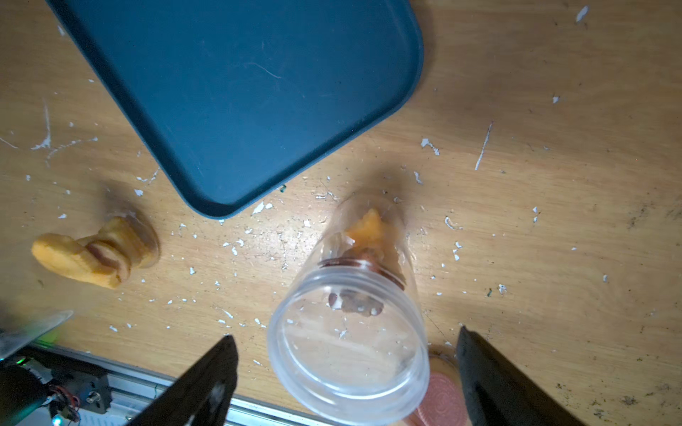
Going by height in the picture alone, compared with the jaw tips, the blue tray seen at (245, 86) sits higher.
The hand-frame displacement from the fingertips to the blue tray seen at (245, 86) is 0.079 m left, 0.086 m up and 0.141 m forward.
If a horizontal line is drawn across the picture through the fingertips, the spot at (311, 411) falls below it.
